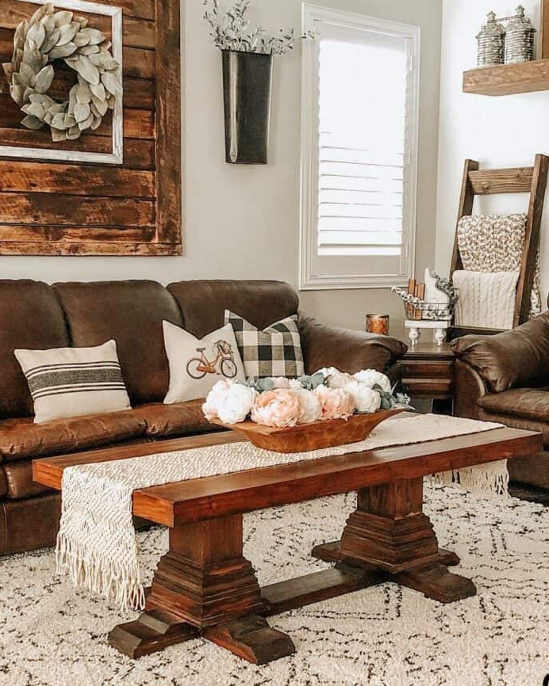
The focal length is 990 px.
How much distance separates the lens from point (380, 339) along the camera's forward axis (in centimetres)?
461

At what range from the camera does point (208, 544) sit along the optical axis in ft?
9.01

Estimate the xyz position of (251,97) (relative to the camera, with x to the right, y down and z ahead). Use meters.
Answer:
(-0.12, -1.24, 4.92)

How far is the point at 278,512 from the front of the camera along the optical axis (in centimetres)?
411

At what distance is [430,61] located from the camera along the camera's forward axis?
19.3ft

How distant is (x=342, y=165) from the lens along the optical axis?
18.0 feet

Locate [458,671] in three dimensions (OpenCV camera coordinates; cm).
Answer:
(48, 86, 260)

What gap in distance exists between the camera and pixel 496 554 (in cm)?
361

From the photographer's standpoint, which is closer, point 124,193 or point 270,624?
point 270,624

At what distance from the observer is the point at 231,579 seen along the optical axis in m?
2.80

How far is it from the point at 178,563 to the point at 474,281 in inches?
127

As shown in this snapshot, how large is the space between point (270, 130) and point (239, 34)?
20.9 inches

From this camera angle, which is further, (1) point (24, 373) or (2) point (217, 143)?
(2) point (217, 143)

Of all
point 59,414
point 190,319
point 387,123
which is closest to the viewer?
point 59,414

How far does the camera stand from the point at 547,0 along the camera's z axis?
5.14 meters

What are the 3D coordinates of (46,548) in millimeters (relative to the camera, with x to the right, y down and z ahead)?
(-829, 748, 3604)

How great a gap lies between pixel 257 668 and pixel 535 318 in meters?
3.05

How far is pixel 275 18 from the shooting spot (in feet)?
16.9

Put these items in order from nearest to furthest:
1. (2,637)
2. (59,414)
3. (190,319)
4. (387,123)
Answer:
(2,637) < (59,414) < (190,319) < (387,123)

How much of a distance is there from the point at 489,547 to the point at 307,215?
2325 mm

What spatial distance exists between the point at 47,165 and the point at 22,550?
1.79 metres

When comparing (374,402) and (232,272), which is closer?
(374,402)

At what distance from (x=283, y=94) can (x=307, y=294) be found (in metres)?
1.09
